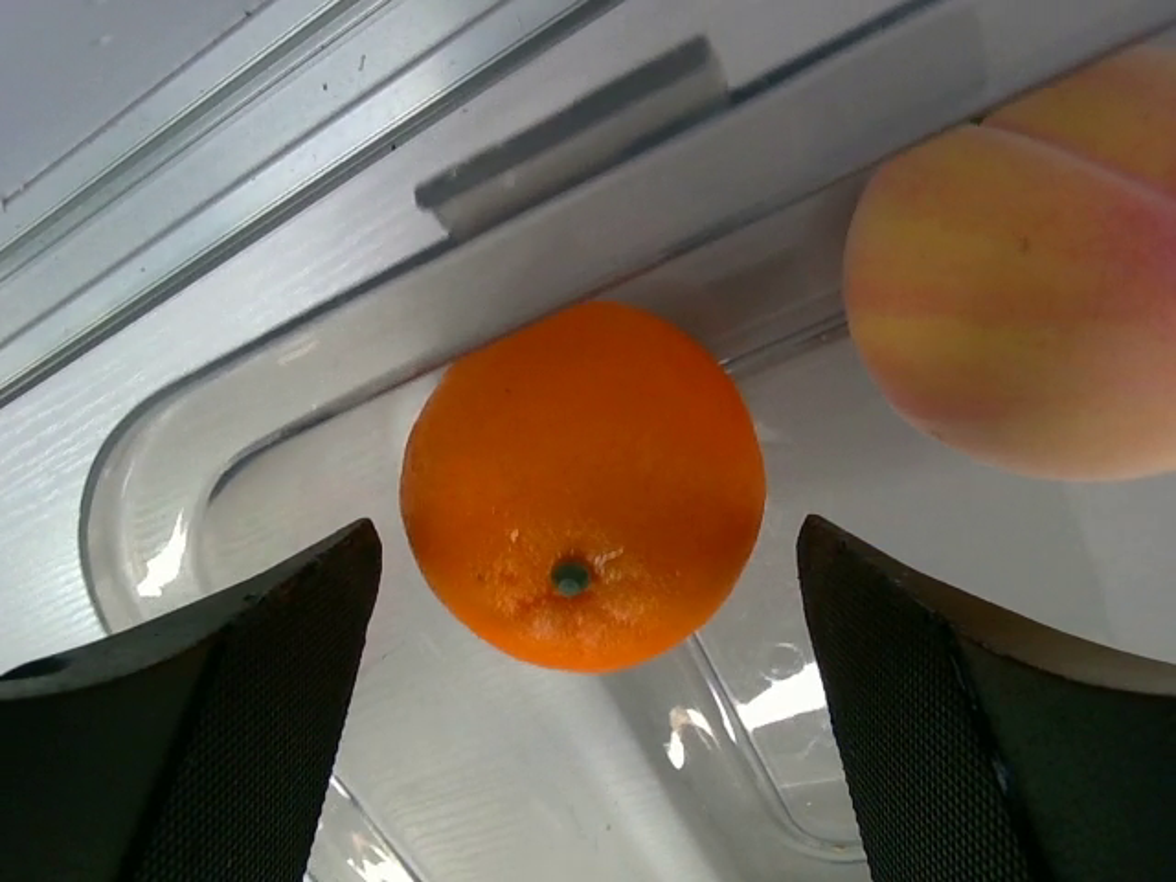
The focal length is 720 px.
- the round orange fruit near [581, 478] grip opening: 6.9 cm
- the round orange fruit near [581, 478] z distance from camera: 12.2 cm
